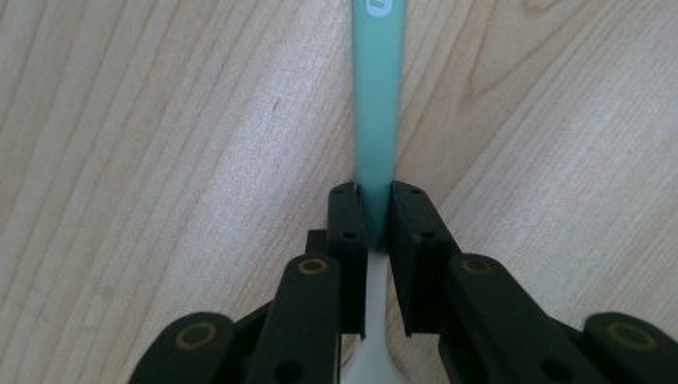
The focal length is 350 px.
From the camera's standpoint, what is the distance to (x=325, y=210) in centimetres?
11.1

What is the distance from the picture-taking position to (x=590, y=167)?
0.349 ft

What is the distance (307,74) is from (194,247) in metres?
0.067

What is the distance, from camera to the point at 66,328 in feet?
0.399

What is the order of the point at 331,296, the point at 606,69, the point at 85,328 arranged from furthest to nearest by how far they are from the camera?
1. the point at 85,328
2. the point at 606,69
3. the point at 331,296

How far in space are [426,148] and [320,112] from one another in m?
0.034

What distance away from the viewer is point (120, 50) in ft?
0.338

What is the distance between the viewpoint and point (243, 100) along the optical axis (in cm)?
10.5

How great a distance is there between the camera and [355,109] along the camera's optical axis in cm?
8.5

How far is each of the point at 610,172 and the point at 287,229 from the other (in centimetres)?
10.2

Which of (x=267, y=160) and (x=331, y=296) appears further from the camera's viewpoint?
(x=267, y=160)

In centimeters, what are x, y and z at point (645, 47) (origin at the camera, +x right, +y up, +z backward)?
(8.8, 4.2, -9.9)

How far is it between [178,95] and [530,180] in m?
0.111

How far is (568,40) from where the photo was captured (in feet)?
0.327

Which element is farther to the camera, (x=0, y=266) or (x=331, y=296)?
(x=0, y=266)

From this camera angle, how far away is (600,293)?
114 millimetres

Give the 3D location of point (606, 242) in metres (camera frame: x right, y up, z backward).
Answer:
(0.086, -0.016, -0.111)
